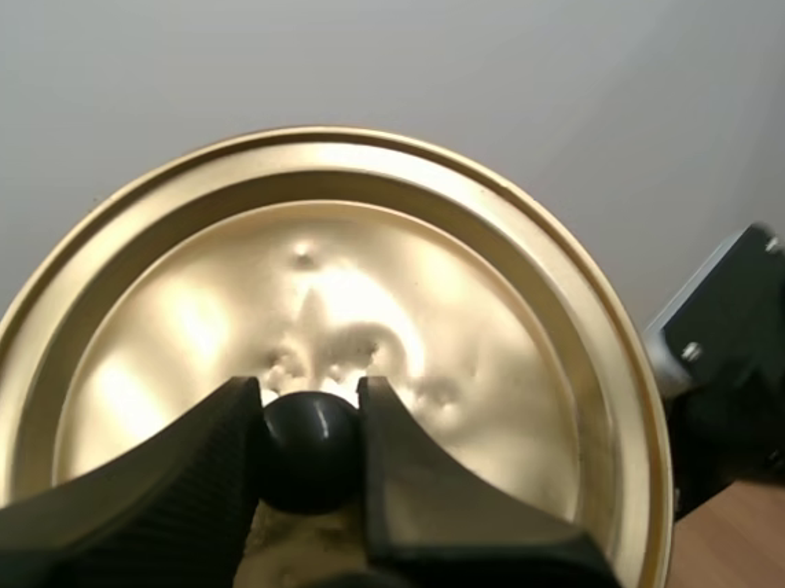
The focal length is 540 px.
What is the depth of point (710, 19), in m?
0.505
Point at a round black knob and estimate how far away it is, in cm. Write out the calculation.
Position in the image: (310, 459)
Endpoints: (309, 392), (309, 513)
Span in the image = 513 − 392 = 121 px
Physical span ≈ 2.5 cm
Depth = focal length × physical span / span in the image = 540 × 2.5 / 121 = 11.2 cm
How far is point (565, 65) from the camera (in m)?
0.472
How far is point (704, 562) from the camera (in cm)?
48.5
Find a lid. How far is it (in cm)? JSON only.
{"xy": [319, 258], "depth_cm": 15.5}
